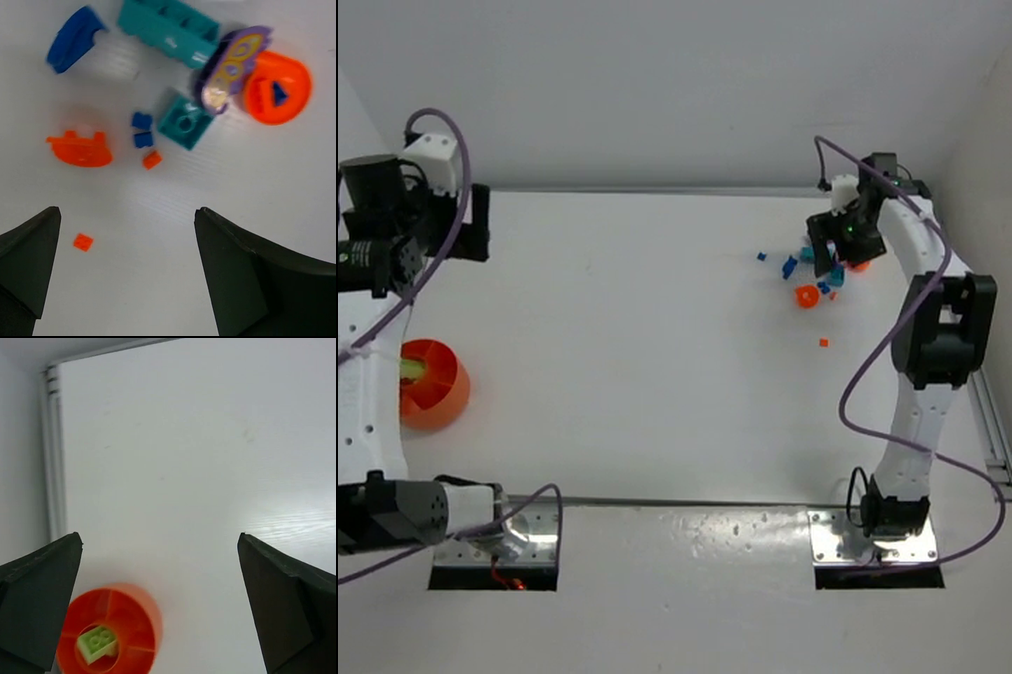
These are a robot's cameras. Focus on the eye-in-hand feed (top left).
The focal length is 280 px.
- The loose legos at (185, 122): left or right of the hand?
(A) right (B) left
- A
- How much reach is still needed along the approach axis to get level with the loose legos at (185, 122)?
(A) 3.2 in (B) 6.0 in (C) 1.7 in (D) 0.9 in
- A
